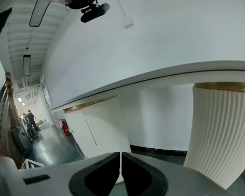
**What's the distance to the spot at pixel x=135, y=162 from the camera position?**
approximately 2.6 inches

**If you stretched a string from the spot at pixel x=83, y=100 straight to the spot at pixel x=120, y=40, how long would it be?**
approximately 28.0 inches

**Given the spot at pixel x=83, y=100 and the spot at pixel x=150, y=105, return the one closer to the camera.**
the spot at pixel x=83, y=100

